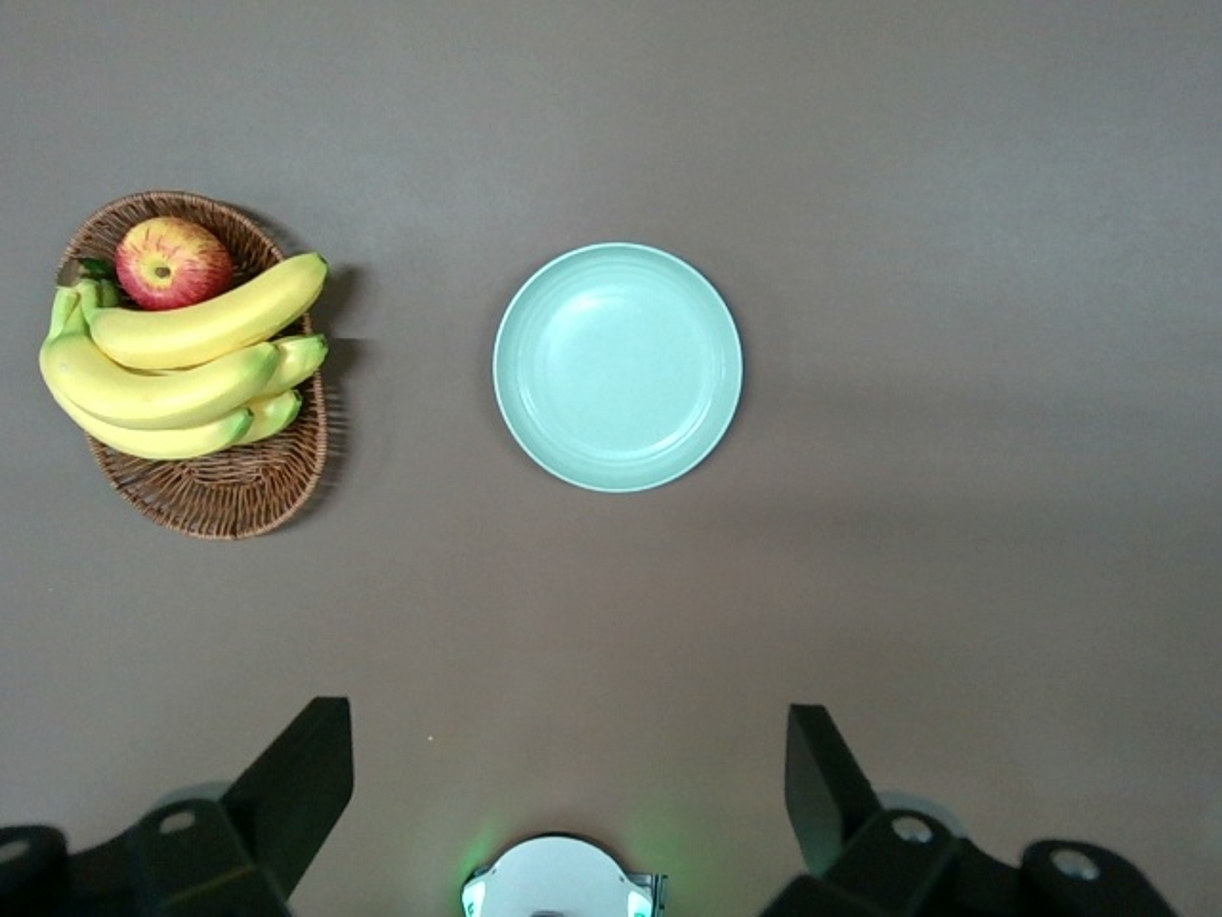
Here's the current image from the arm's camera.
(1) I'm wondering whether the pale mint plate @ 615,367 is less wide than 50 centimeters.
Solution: yes
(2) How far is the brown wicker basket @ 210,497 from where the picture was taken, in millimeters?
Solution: 636 millimeters
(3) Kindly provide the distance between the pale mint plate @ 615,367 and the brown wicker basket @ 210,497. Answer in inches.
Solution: 14.5 inches
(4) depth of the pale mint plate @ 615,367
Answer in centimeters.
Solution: 61.0 centimeters
